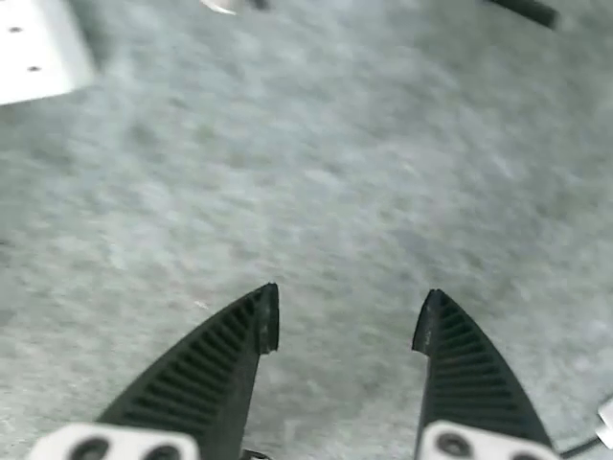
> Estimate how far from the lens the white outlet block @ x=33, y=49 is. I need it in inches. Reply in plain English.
Measured from the camera, the white outlet block @ x=33, y=49 is 5.8 in away.
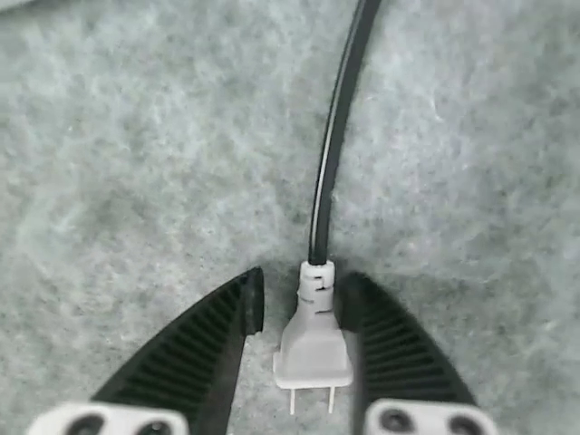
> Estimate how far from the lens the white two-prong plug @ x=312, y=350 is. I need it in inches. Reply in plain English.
Measured from the camera, the white two-prong plug @ x=312, y=350 is 4.6 in away.
